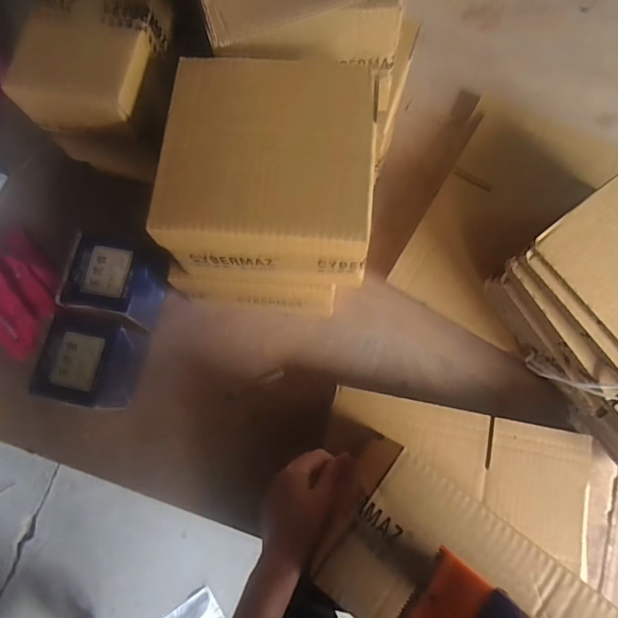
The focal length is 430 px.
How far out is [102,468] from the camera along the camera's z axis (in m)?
0.611

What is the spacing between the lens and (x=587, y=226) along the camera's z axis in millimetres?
535

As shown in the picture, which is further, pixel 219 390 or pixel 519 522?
pixel 219 390

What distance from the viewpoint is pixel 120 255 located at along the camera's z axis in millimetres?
570

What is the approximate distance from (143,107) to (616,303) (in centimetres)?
60.3

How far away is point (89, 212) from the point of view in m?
0.669

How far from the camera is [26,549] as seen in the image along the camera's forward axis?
51.77 inches

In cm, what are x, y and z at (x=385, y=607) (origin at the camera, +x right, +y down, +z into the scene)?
(5.9, 23.3, 33.3)

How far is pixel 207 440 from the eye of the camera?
607 mm

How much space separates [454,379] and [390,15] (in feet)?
1.489

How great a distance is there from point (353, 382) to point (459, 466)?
0.576 ft

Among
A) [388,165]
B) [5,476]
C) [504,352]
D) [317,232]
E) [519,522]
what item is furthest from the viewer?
[5,476]

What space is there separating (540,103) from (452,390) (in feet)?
1.651

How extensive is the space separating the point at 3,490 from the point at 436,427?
143.3 cm

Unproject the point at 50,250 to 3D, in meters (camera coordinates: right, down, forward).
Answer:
(-0.410, -0.094, 0.676)

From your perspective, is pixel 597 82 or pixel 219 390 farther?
pixel 597 82

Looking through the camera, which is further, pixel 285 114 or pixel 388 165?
pixel 388 165

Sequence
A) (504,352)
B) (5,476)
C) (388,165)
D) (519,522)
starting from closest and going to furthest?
(519,522) → (504,352) → (388,165) → (5,476)

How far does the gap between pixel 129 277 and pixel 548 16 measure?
0.845 meters

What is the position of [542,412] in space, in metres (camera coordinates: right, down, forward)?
(0.326, 0.145, 0.594)

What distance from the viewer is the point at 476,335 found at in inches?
23.95

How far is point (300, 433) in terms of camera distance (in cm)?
61.4

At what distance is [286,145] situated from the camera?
0.400 m
